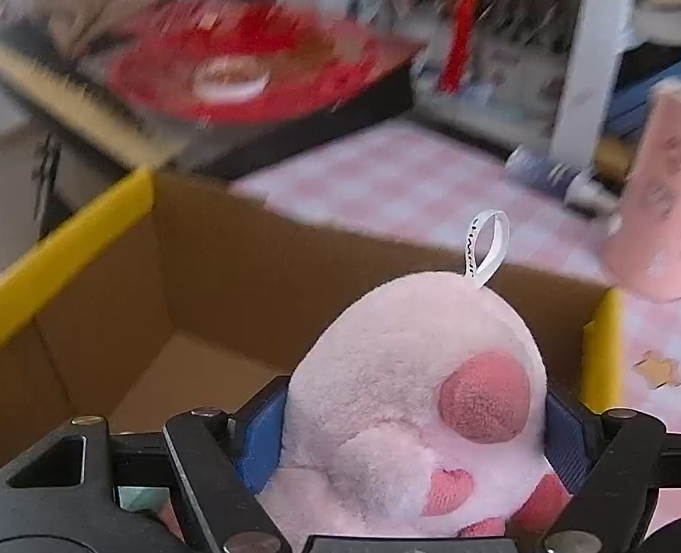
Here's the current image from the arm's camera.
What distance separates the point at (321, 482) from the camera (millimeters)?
110 millimeters.
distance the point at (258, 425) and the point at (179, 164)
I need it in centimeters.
Close to 39.3 centimeters.
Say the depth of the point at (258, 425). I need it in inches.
Its depth is about 4.3 inches.
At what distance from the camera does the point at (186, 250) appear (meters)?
Depth: 0.290 meters.
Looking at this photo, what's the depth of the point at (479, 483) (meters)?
I'd say 0.106 meters.
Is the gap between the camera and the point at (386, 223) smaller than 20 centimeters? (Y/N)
N.
